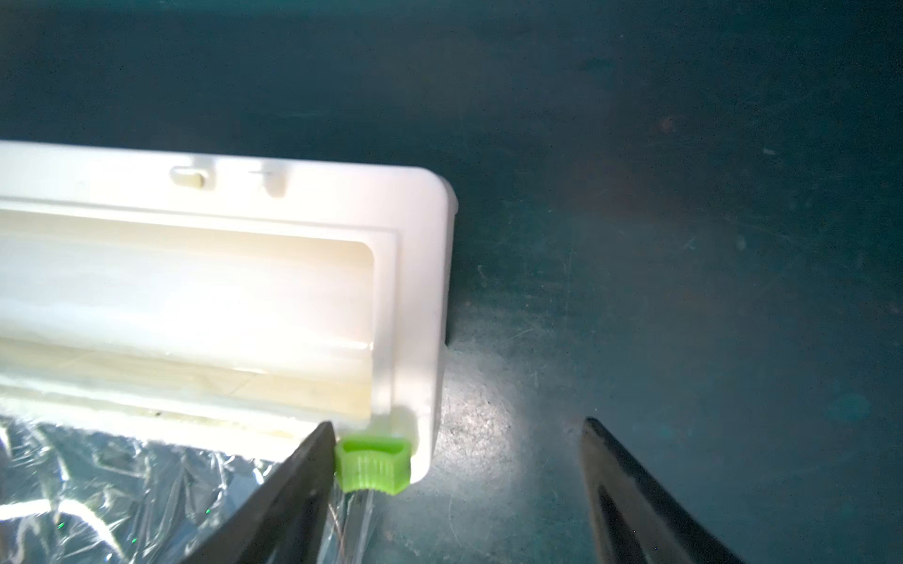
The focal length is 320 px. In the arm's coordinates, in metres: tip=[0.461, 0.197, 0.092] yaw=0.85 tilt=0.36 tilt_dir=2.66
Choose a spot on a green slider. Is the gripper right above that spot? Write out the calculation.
Green slider: pixel (374, 464)
Going straight down, the gripper lands at: (464, 355)
Error right in the picture ≈ -0.024 m
Error up in the picture ≈ -0.003 m
Picture right, in the arm's axes = (cos(yaw), sin(yaw)) = (cos(0.85), sin(0.85)) = (0.660, 0.751)
Picture up, in the arm's axes = (-sin(yaw), cos(yaw)) = (-0.751, 0.660)
Move = error right × picture right + error up × picture up = -0.024 × (0.660, 0.751) + (-0.003) × (-0.751, 0.660) = (-0.014, -0.020) m
New position = tip + move = (0.461, 0.197) + (-0.014, -0.020) = (0.447, 0.177) m
Length of the move = √((-0.014)² + (-0.020)²) = 0.024 m
Lined up (within 0.02 m)? 0.024 ≥ 0.02, so no
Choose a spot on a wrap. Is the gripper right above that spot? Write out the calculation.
Wrap: pixel (122, 498)
Going straight down, the gripper lands at: (464, 355)
Error right in the picture ≈ -0.214 m
Error up in the picture ≈ -0.093 m
Picture right, in the arm's axes = (cos(yaw), sin(yaw)) = (cos(0.85), sin(0.85)) = (0.660, 0.751)
Picture up, in the arm's axes = (-sin(yaw), cos(yaw)) = (-0.751, 0.660)
Move = error right × picture right + error up × picture up = -0.214 × (0.660, 0.751) + (-0.093) × (-0.751, 0.660) = (-0.071, -0.222) m
New position = tip + move = (0.461, 0.197) + (-0.071, -0.222) = (0.390, -0.025) m
Length of the move = √((-0.071)² + (-0.222)²) = 0.233 m
Lined up (within 0.02 m)? 0.233 ≥ 0.02, so no
